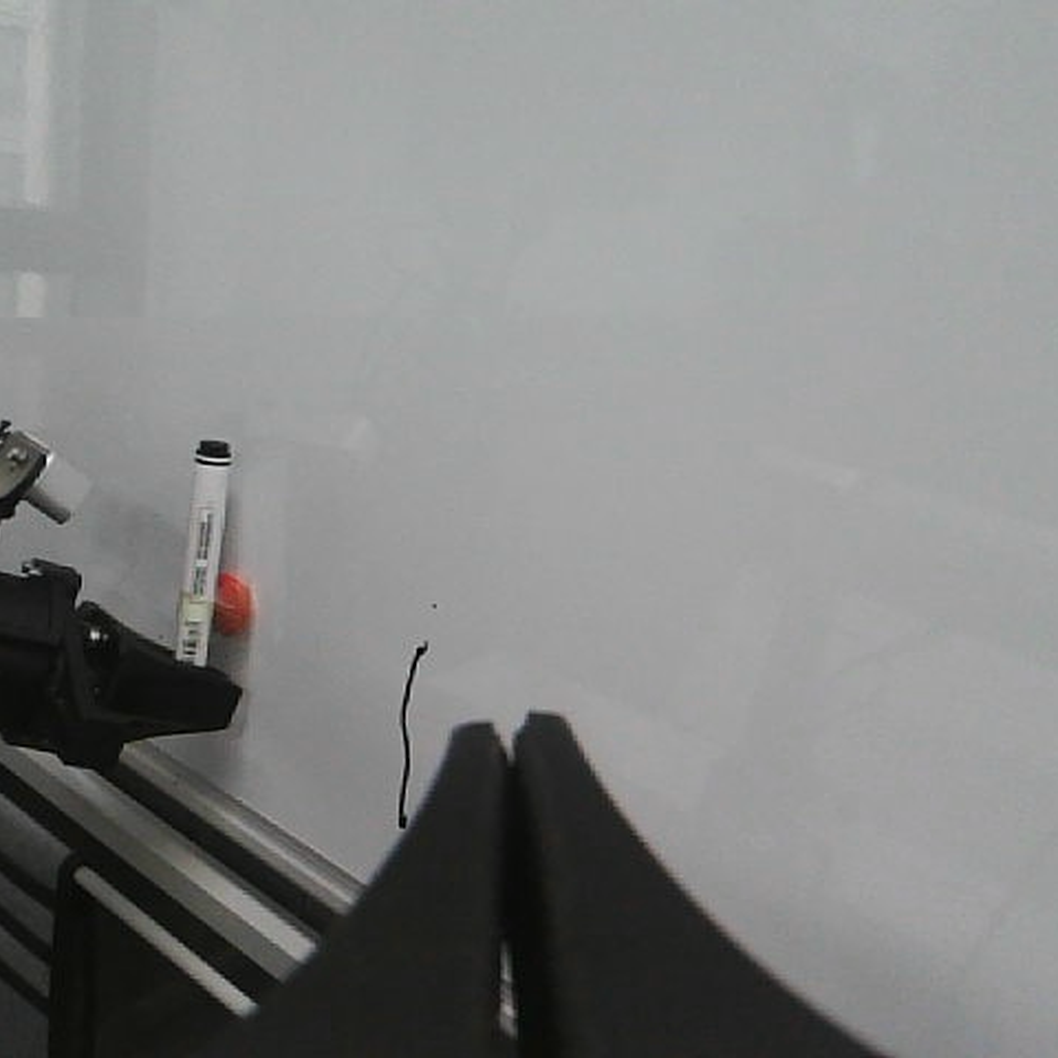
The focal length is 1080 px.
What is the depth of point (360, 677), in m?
0.46
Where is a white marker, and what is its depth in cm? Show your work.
Position in the image: (214, 452)
Endpoints: (191, 661), (215, 442)
Apparent size = sqrt((215 - 191)**2 + (661 - 442)**2) = 220 px
Actual size ~ 10.1 cm
Depth = focal length * actual size / apparent size = 1080 * 10.1 / 220 = 49.6 cm
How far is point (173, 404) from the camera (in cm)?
50.7
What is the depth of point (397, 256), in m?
0.41
